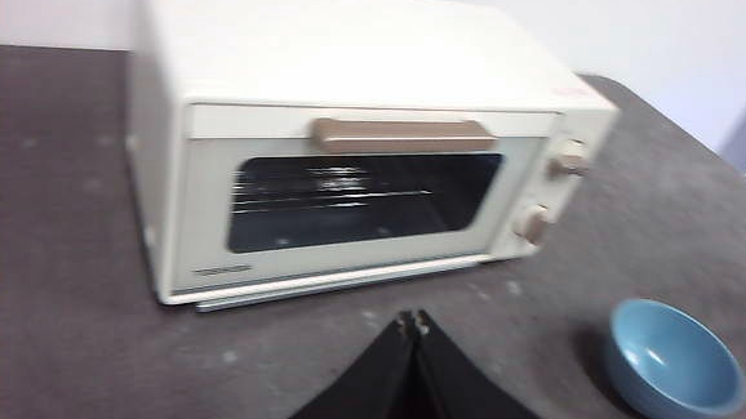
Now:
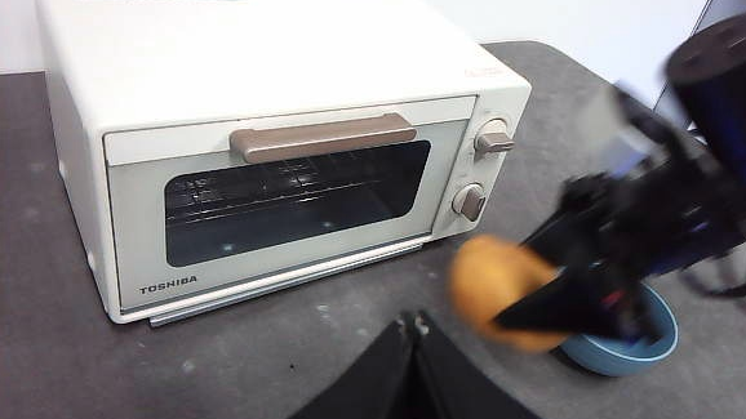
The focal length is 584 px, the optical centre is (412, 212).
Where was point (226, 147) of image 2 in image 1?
[304, 134]
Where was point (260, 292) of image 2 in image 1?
[309, 290]
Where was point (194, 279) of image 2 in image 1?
[247, 268]
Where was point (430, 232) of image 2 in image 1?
[487, 251]
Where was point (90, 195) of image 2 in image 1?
[161, 167]
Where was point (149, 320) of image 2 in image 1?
[197, 304]
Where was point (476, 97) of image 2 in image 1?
[559, 115]
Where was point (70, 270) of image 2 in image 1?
[124, 245]
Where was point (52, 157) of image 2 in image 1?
[121, 134]
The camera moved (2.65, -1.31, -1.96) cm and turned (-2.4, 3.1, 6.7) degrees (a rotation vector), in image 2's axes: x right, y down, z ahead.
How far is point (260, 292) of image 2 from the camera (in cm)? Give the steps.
Match in image 1: (309, 290)
Lens distortion: small
Corrected for the turn = (309, 290) rotated by (2.4, -3.1, -6.7) degrees = (285, 279)
Shift in x = 285 - 260 = 25 px
Pixels from centre = 285 - 412 = -127 px
Depth = (focal length · move right - pixels from centre · move ahead) / shift = (584 · 2.65 - (-127) · (-1.96)) / 25 = (1547.6 - 248.92) / 25 = 1298.68 / 25 = 51.9 cm
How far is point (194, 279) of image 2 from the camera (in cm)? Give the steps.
Match in image 1: (247, 268)
Lens distortion: small
Corrected for the turn = (247, 268) rotated by (2.4, -3.1, -6.7) degrees = (219, 265)
Shift in x = 219 - 194 = 25 px
Pixels from centre = 219 - 412 = -193 px
Depth = (focal length · move right - pixels from centre · move ahead) / shift = (584 · 2.65 - (-193) · (-1.96)) / 25 = (1547.6 - 378.28) / 25 = 1169.32 / 25 = 46.8 cm
